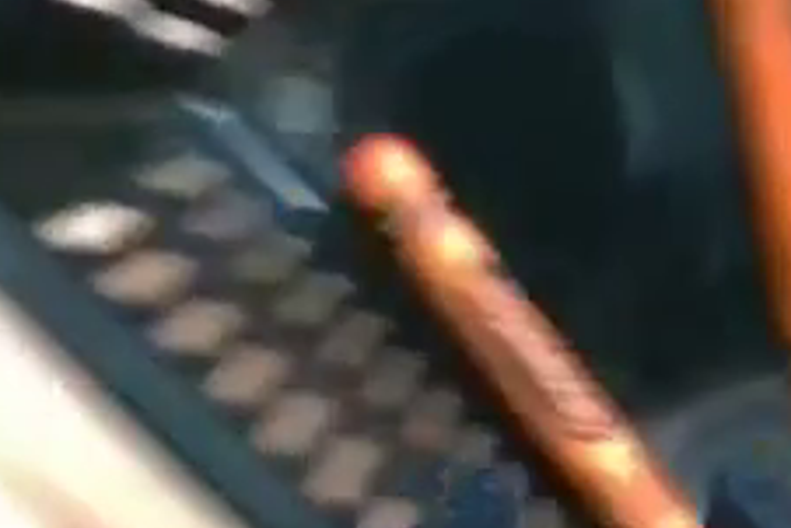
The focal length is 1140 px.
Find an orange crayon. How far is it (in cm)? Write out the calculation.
Pixel: (502, 368)
Opposite edges: (498, 415), (576, 355)
Size in the image = √((576 − 498)² + (415 − 355)²) = 98 px
Physical size ≈ 1.3 cm
Distance = focal length × physical size / size in the image = 1140 × 1.3 / 98 = 15.1 cm
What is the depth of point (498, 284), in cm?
14.2
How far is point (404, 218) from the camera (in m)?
0.142
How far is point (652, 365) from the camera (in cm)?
15.4
